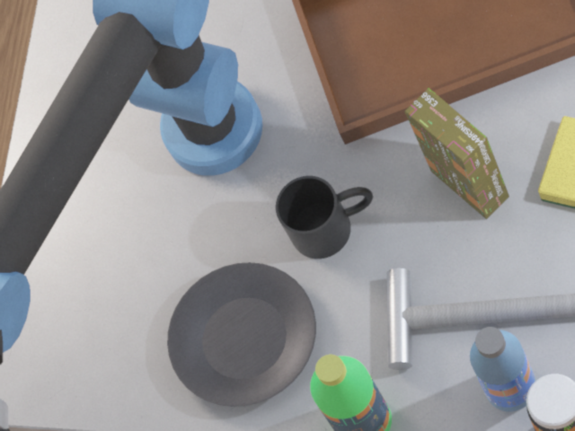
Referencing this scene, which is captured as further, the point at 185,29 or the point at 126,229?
the point at 126,229

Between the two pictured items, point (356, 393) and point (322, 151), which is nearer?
point (356, 393)

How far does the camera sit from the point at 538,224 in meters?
2.902

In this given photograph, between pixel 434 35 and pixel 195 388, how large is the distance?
0.498 meters

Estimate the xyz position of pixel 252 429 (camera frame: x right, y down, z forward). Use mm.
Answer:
(-39, 236, 2884)

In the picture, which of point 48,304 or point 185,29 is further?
point 48,304

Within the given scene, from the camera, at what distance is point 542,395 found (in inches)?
106.08

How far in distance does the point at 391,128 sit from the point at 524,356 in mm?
370

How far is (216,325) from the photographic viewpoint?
2939 millimetres

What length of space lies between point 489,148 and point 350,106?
0.259 m

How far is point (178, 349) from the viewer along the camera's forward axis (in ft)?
9.598

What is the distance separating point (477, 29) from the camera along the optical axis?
9.878 feet

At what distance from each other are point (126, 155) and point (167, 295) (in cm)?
18.9

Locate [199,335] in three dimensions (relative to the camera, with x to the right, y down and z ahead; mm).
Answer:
(-98, 135, 2937)

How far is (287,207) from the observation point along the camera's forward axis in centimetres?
293.5

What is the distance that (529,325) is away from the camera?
2.858 m

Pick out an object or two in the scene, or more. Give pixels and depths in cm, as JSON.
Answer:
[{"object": "bottle", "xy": [501, 368], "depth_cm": 272.2}, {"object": "mug", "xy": [318, 215], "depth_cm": 296.3}]

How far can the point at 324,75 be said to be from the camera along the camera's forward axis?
300.1cm
